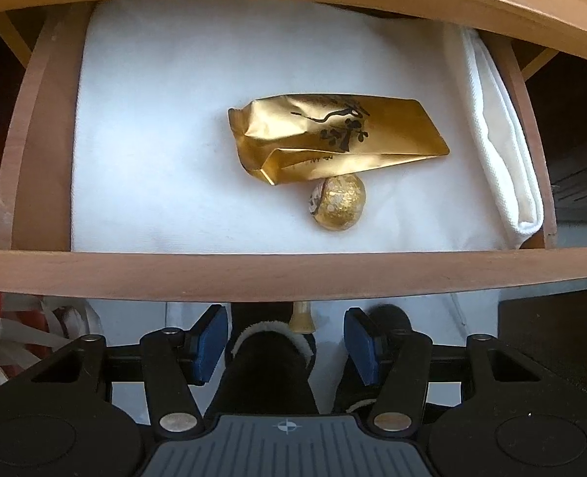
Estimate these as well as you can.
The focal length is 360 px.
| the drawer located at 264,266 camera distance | 11.0 cm |
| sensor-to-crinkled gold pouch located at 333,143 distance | 20.6 cm |
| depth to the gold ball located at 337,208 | 21.5 cm |
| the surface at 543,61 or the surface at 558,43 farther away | the surface at 543,61 |
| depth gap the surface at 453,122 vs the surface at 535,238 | 5.4 cm |
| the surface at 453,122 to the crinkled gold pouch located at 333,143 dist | 10.6 cm |
